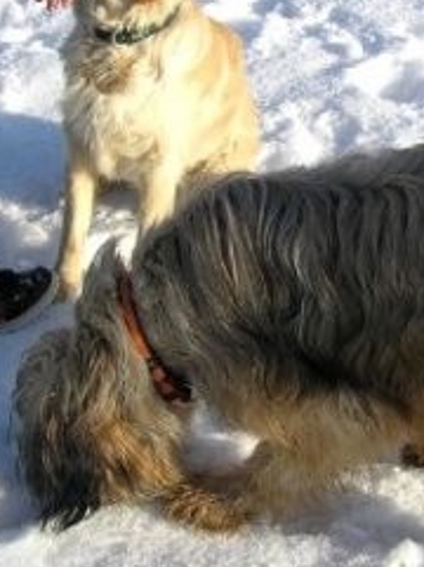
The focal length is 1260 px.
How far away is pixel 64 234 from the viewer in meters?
3.96

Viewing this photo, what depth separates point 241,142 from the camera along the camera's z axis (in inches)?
162

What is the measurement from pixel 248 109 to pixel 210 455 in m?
1.29

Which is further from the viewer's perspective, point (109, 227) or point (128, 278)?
point (109, 227)

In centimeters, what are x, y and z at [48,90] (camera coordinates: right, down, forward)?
(-64, -75, 487)

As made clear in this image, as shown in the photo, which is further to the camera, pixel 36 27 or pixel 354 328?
pixel 36 27

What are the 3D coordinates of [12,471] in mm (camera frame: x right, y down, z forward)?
(-507, 475, 3287)

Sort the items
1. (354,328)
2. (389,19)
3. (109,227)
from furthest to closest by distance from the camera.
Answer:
1. (389,19)
2. (109,227)
3. (354,328)

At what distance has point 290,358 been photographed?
9.03ft

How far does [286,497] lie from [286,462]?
0.46ft

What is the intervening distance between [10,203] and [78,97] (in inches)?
26.3

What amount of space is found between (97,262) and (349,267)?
0.67 m

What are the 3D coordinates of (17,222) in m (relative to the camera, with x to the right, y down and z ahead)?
(-0.66, -0.21, 4.27)

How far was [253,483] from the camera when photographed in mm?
3071

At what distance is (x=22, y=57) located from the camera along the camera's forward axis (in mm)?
5030

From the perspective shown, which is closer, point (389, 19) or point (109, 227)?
point (109, 227)

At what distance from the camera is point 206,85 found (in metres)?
3.88

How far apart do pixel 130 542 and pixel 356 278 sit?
0.92 metres

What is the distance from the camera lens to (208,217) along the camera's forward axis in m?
2.77

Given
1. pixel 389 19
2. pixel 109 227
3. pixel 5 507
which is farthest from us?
pixel 389 19

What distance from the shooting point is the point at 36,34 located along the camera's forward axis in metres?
5.20

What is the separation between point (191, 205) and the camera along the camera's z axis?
2829mm

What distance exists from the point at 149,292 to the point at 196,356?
0.59 feet
